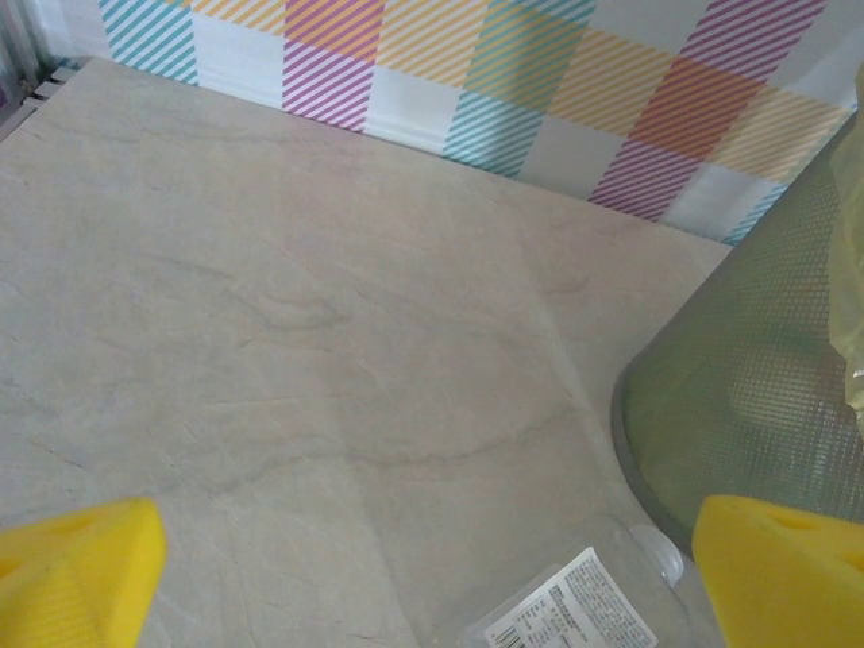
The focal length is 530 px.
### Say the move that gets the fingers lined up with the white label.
8.4 cm to the right and 19.7 cm down

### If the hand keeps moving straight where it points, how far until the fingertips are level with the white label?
12.4 cm

